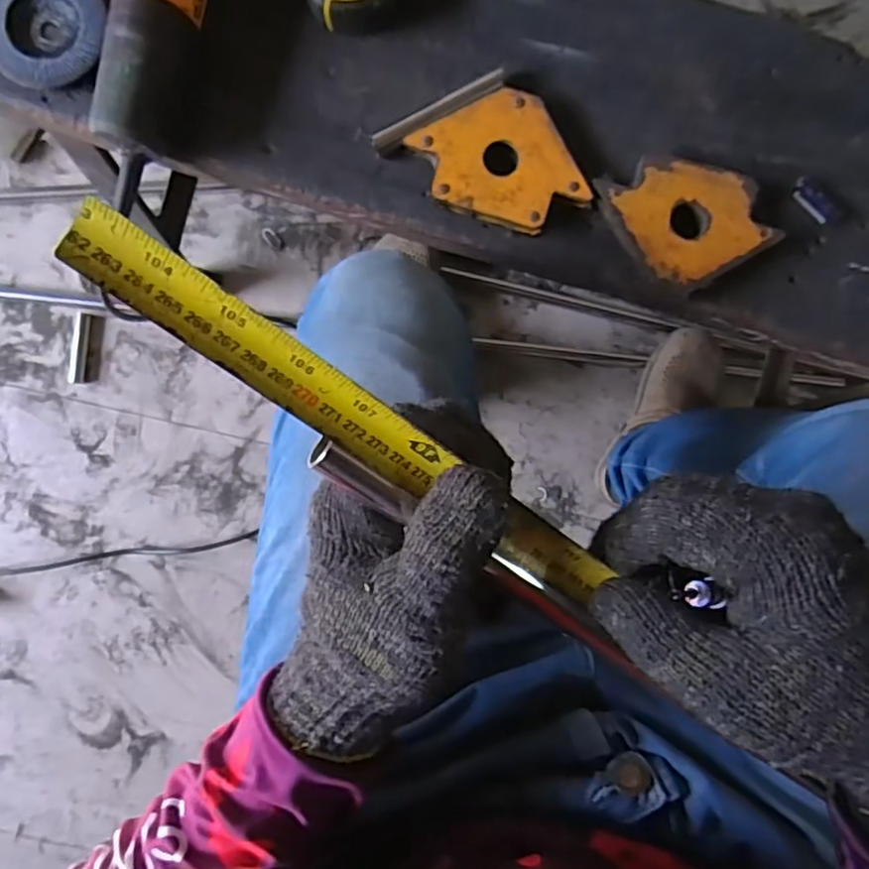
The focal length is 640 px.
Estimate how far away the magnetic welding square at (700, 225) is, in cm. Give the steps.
Edge pixels: (627, 250), (752, 180)
Real span ≈ 11.3 cm
Span in pixels = sqrt((752 - 627)^2 + (250 - 180)^2) = 143 px
Distance from the camera = focal length * real span / span in pixels = 640 * 11.3 / 143 = 50.6 cm
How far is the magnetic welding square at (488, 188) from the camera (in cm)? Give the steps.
Edge pixels: (466, 105), (538, 233)
Real span ≈ 11.6 cm
Span in pixels = sqrt((538 - 466)^2 + (233 - 105)^2) = 147 px
Distance from the camera = focal length * real span / span in pixels = 640 * 11.6 / 147 = 50.5 cm
